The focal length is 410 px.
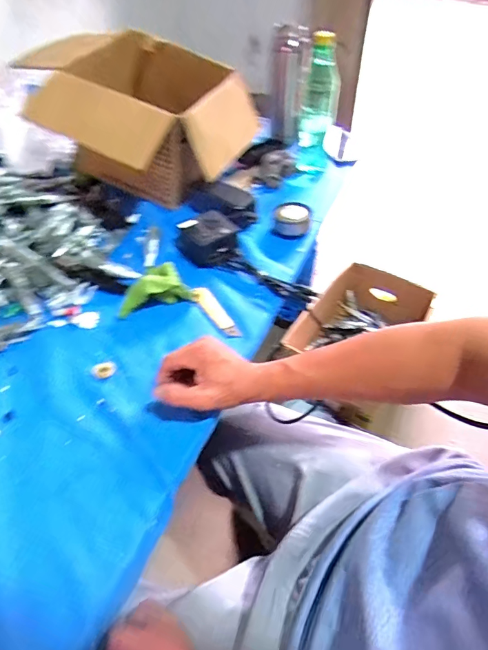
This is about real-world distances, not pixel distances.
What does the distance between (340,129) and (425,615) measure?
3.129 feet

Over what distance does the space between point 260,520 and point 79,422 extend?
288 mm

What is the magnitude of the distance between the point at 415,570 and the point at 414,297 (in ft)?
3.391

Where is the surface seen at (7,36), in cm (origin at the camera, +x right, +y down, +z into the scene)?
(-69.3, -84.9, 119.4)

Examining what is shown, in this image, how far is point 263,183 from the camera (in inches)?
31.07

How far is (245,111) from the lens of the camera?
0.732 metres

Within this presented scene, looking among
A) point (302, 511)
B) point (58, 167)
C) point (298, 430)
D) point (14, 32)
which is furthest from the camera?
point (14, 32)

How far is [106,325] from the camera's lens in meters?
0.565

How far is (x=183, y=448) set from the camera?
1.474 feet

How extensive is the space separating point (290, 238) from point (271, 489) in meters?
0.393

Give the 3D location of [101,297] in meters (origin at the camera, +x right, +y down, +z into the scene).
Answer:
(-0.210, -0.040, 0.599)

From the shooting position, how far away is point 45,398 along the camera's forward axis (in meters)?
0.485

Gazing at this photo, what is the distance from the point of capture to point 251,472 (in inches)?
22.73

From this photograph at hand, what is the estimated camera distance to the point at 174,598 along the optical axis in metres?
0.456

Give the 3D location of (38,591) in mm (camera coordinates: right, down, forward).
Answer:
(-179, 234, 356)

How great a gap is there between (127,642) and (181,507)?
63.2 centimetres

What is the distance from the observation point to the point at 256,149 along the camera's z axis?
2.740 feet

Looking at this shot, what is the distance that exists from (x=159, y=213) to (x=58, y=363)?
0.354 m

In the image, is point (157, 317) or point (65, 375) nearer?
point (65, 375)

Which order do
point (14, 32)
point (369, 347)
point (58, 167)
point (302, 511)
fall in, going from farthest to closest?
point (14, 32), point (58, 167), point (302, 511), point (369, 347)

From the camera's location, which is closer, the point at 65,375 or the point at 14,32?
the point at 65,375

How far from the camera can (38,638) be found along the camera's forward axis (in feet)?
1.110

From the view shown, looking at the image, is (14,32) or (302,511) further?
(14,32)
